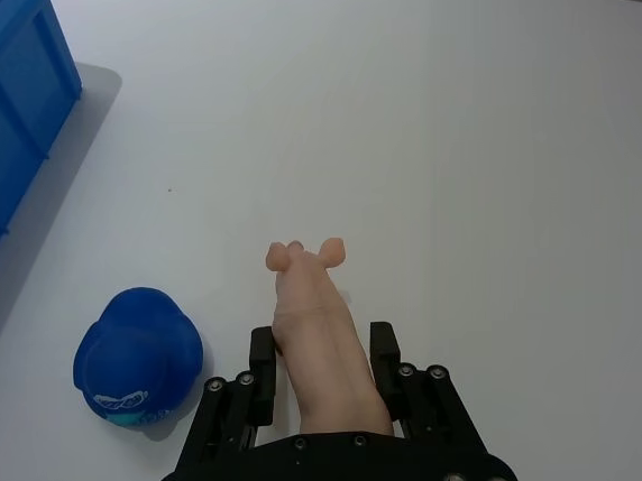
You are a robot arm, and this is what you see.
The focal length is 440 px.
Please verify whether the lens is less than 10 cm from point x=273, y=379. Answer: no
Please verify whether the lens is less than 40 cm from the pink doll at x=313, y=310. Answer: yes
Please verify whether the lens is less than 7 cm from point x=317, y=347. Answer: no
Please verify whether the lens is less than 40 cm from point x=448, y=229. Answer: yes
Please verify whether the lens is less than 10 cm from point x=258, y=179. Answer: no
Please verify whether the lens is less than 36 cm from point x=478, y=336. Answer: yes
